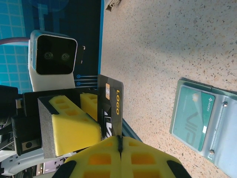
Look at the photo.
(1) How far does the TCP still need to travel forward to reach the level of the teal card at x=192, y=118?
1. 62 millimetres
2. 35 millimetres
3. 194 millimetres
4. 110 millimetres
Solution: 4.
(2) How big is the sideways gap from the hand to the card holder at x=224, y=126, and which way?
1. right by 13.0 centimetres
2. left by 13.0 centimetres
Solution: 1.
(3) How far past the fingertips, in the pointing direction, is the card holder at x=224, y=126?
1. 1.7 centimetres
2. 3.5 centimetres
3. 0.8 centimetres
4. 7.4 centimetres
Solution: 4.
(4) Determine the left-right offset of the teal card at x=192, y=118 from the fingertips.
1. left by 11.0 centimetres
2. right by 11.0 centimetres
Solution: 2.
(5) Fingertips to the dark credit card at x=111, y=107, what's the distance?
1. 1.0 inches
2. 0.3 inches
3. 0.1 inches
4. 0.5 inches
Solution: 1.
